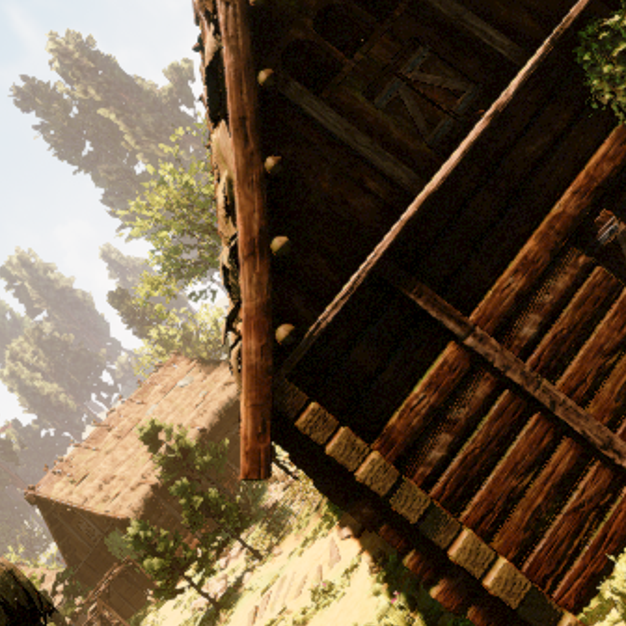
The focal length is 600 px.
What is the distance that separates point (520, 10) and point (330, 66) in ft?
7.99

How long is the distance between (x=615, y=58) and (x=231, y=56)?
4356mm

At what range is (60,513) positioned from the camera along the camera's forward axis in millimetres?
29154

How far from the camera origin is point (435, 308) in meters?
6.37

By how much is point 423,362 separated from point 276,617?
906cm

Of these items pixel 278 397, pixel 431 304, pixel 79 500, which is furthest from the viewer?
pixel 79 500

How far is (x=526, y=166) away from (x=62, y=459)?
29092mm

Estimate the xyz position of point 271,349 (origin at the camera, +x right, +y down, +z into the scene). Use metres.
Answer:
(-0.45, 0.35, 5.98)

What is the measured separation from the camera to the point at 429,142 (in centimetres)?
712

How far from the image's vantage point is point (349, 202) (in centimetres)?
689

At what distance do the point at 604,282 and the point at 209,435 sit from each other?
2658cm

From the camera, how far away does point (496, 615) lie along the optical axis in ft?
20.1

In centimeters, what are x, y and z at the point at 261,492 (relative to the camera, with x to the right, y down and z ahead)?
(-256, 826, 2802)

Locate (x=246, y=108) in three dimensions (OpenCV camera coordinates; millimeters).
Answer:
(-745, -2224, 6309)

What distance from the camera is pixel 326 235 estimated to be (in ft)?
22.3

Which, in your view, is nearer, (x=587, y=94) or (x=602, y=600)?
(x=602, y=600)

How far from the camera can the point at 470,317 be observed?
256 inches

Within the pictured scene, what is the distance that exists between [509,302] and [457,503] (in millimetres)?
2123

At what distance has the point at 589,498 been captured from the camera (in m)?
6.39

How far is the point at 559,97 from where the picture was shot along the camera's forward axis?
7.01 m

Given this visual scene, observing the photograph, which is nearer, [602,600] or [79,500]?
[602,600]

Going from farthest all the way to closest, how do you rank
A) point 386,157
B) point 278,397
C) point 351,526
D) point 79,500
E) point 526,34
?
point 79,500
point 351,526
point 526,34
point 386,157
point 278,397

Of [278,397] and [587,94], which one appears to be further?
[587,94]
